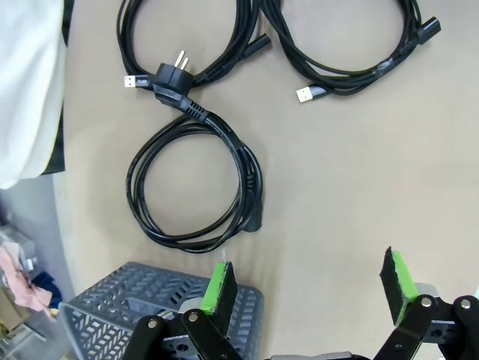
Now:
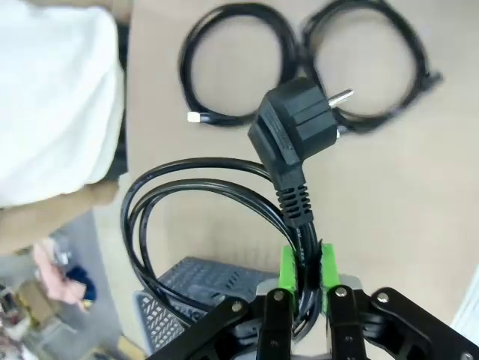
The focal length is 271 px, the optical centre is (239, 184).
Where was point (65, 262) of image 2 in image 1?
[31, 268]
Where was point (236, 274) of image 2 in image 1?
[185, 285]
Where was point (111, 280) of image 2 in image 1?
[77, 287]
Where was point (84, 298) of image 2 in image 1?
[50, 305]
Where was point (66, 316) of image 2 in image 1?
[34, 323]
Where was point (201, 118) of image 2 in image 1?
[138, 82]
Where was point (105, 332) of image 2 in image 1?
hidden
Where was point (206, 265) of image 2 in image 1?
[150, 273]
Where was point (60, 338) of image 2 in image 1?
[31, 346]
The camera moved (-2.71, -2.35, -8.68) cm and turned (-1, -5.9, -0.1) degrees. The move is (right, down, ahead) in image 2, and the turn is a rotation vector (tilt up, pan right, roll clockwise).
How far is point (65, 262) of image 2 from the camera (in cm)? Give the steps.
Same point in image 1: (31, 268)
Lens distortion: too large to triangulate
Depth: about 199.9 cm
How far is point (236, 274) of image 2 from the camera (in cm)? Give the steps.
Same point in image 1: (185, 285)
Lens distortion: too large to triangulate
Depth: about 39.4 cm
